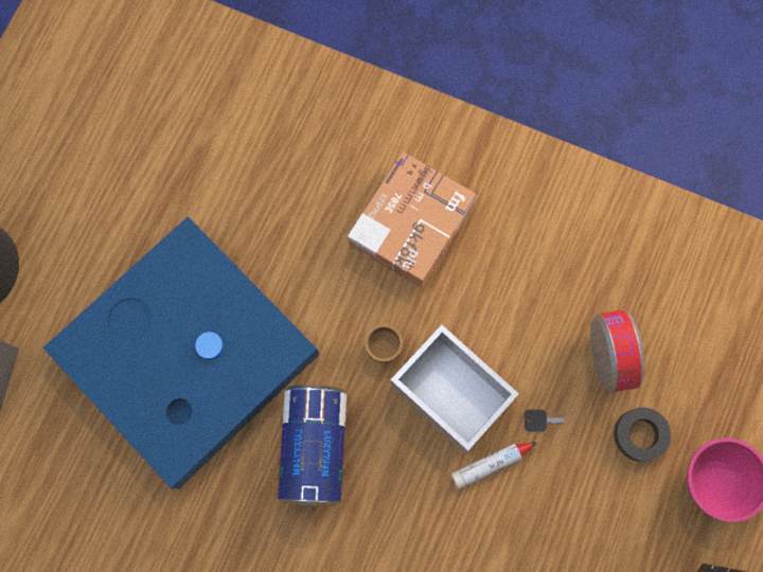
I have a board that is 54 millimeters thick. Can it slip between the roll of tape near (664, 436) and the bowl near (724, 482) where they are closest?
No.
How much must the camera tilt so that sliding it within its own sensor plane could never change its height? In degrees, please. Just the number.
13
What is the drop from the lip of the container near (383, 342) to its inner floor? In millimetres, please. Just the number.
21
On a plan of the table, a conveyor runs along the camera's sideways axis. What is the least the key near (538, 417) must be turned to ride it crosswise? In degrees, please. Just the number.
87
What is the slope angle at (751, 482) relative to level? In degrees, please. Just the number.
60
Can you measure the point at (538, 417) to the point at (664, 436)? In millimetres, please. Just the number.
134
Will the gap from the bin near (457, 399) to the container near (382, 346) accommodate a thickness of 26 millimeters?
No.
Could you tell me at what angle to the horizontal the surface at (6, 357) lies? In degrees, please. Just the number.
90
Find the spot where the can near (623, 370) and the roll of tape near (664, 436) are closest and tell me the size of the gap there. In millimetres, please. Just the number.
23
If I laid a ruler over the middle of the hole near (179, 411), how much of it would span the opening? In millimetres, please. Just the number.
28
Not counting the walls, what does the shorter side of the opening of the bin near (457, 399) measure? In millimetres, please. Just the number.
69
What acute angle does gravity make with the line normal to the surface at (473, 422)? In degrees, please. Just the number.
0
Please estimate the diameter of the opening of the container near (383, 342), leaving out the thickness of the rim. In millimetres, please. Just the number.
35
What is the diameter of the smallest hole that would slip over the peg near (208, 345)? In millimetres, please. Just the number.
28
